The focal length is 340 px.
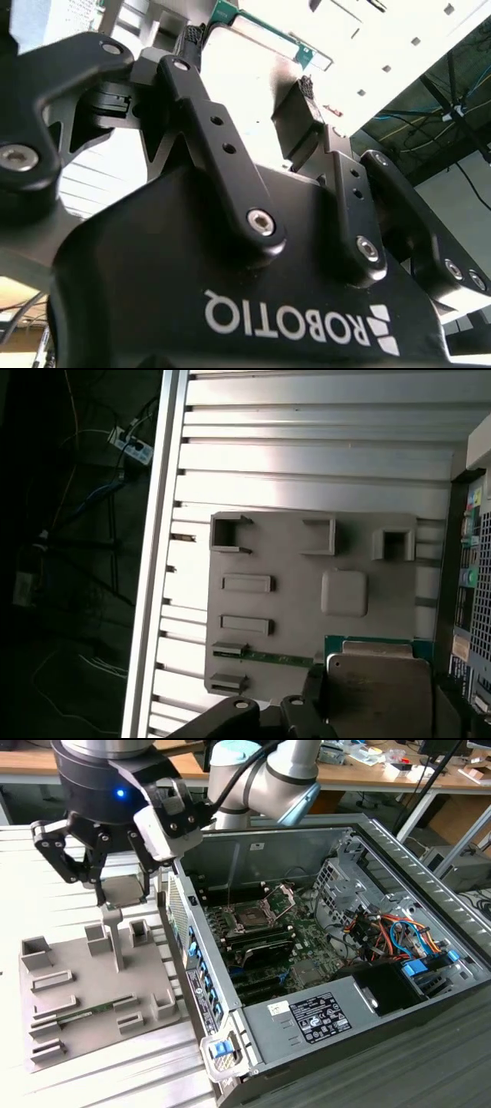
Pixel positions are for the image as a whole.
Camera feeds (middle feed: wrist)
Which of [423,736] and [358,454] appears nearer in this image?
[423,736]

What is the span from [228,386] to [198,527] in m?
0.169

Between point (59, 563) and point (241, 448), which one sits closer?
point (241, 448)

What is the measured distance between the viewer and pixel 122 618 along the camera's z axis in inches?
51.30

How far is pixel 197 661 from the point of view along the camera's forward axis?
1.261 feet

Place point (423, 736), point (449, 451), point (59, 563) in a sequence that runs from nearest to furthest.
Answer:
point (423, 736), point (449, 451), point (59, 563)

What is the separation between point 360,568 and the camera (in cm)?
33.4

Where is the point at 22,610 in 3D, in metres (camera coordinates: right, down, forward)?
(-0.992, 0.253, 1.508)

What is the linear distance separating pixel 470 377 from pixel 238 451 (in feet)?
0.767

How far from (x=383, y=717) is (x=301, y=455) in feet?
0.988

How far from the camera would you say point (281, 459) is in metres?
0.372

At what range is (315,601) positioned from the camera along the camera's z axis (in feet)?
1.138

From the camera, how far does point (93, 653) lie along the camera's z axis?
4.390ft

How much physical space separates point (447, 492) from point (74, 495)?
4.737ft

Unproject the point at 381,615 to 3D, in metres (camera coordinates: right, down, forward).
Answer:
(0.129, 0.059, 0.323)

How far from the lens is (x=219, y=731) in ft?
0.266

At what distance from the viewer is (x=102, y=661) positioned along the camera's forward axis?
1319 millimetres
